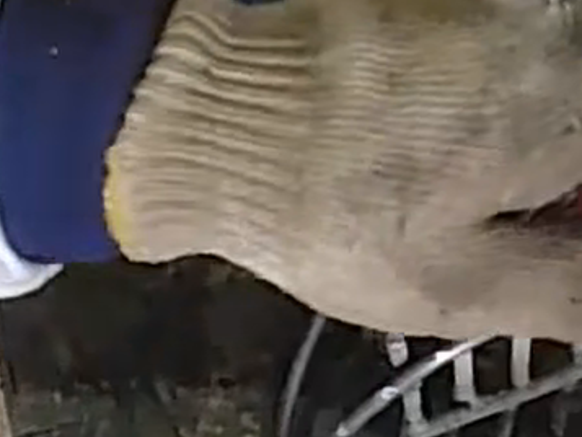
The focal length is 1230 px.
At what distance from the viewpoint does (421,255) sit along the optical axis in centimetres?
27.3

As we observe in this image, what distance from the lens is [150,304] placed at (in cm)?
45.2

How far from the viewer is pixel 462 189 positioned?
0.267m

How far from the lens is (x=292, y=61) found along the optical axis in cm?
27.7

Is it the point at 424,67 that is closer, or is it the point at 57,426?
the point at 424,67

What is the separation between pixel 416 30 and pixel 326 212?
4.6 centimetres

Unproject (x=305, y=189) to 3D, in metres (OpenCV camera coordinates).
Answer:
(0.003, -0.006, 0.272)

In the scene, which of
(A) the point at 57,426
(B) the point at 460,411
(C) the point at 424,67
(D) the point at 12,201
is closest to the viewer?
(C) the point at 424,67

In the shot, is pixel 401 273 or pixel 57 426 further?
pixel 57 426

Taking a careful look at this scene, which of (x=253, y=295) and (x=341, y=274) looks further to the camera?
(x=253, y=295)

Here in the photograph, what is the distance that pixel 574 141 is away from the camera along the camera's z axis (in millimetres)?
272

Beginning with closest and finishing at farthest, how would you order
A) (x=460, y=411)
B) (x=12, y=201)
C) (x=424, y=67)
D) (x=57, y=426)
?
(x=424, y=67)
(x=12, y=201)
(x=460, y=411)
(x=57, y=426)

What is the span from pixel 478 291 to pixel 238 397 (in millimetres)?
171

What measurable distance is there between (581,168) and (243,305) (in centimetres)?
19.5

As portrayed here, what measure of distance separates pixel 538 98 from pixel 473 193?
2.5 centimetres

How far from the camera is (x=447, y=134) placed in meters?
0.267

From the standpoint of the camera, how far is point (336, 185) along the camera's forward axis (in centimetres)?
27.0

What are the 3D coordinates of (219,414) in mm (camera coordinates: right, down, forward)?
(-25, 69, 426)

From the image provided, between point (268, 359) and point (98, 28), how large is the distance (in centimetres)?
18.4

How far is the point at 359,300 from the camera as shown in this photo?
28.2cm

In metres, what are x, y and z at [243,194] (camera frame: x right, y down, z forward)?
(-0.010, -0.005, 0.275)

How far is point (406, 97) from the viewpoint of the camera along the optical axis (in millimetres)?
269

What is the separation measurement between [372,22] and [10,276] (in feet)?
0.352
